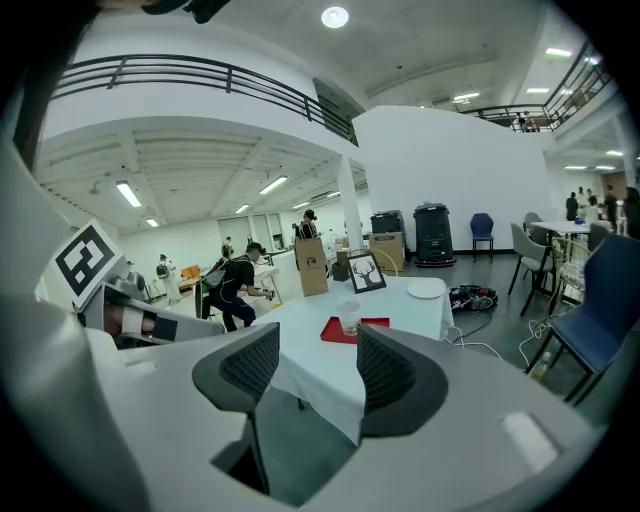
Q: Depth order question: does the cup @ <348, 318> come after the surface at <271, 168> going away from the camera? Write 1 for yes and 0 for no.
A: 0
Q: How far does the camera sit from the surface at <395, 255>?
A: roughly 2.42 m
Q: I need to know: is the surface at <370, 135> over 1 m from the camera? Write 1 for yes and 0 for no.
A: 1
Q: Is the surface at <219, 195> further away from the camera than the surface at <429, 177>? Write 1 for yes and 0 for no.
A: 1
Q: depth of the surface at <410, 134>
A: roughly 2.30 m
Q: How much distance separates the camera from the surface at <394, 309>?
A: roughly 0.48 m
